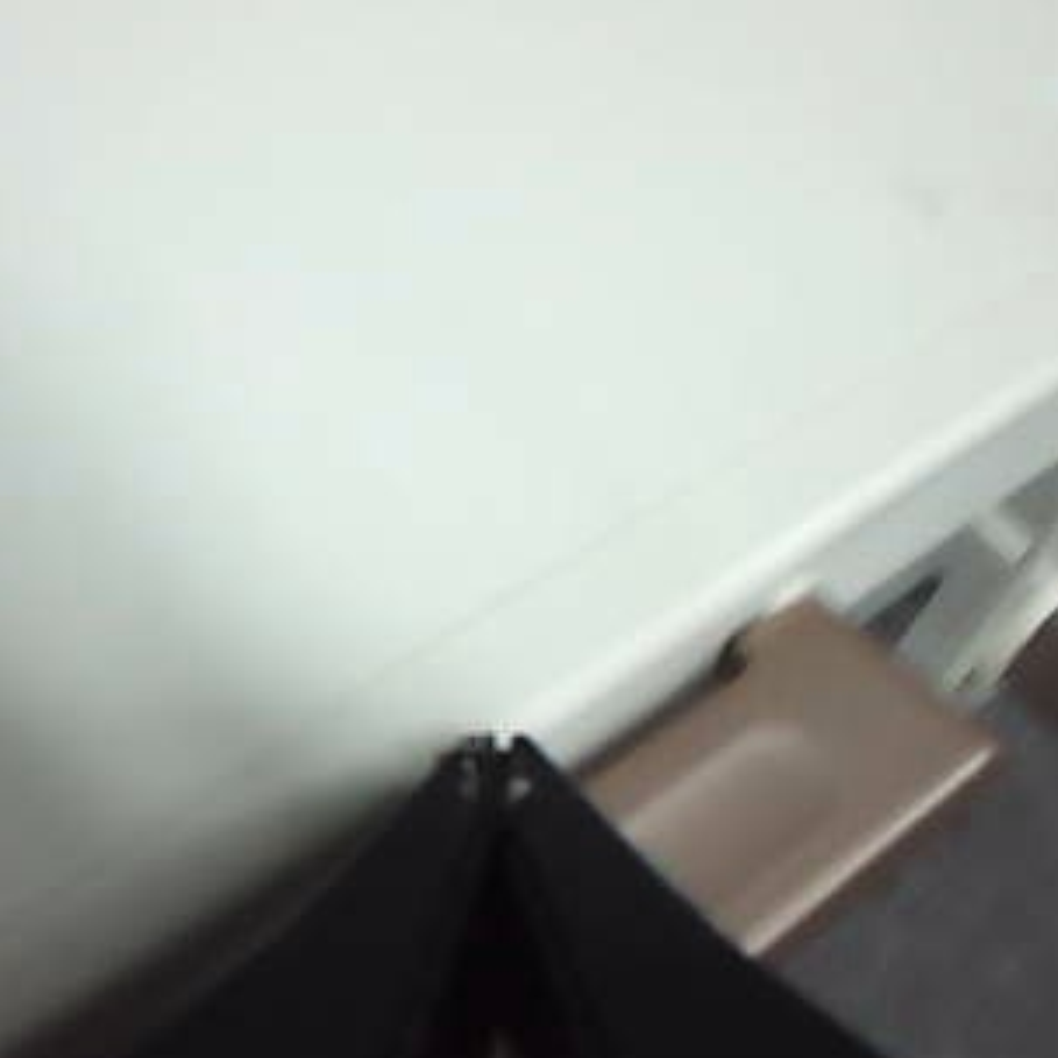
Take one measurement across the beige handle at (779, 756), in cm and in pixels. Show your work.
True size ≈ 2.4 cm
Edges: (712, 682), (874, 860)
Apparent size = √((874 − 712)² + (860 − 682)²) = 241 px
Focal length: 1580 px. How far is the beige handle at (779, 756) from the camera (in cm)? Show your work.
Depth = focal length × true size ÷ apparent size = 1580 × 2.4 ÷ 241 = 15.7 cm
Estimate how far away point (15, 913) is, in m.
0.132
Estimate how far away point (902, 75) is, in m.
0.217
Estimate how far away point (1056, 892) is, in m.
0.374
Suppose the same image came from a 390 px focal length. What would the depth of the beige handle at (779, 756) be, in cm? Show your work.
Depth = focal length × true size ÷ apparent size = 390 × 2.4 ÷ 241 = 3.9 cm
